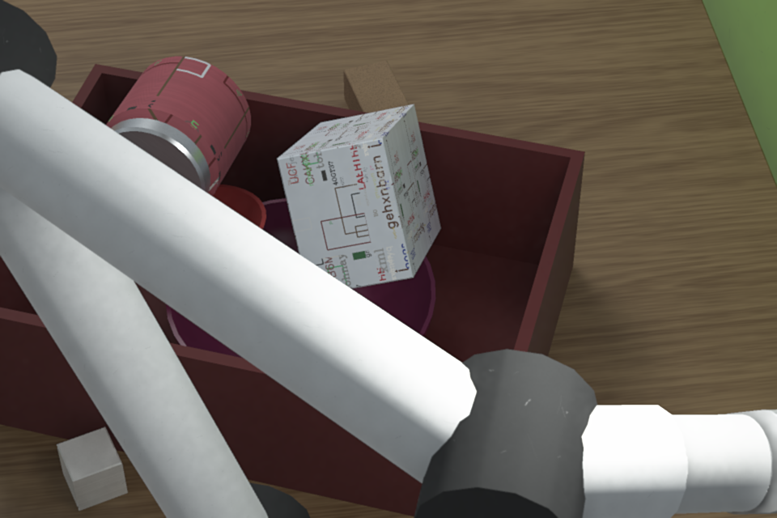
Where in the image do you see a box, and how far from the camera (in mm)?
(362,197), 1134 mm

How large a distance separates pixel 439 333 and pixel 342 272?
0.175 m

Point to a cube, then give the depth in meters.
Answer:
(92, 469), 1.176 meters

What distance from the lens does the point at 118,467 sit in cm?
118.1

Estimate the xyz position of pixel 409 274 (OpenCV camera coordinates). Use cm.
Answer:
(1.4, 1.0, 114.1)

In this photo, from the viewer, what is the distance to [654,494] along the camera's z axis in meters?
0.716

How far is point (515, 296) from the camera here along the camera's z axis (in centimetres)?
132.7

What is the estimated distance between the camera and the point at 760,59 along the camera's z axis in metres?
1.633

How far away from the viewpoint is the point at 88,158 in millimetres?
766

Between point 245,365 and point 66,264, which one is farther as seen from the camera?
point 245,365

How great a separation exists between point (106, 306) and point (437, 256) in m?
0.508

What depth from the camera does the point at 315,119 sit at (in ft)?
4.277

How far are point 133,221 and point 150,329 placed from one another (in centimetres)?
17.0

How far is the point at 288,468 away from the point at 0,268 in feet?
0.800

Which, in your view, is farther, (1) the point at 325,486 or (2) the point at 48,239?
(1) the point at 325,486

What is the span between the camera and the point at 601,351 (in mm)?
1292

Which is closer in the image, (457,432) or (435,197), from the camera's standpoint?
(457,432)

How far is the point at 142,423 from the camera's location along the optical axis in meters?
0.932

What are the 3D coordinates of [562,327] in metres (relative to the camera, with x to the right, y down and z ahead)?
(0.130, 0.051, 1.309)
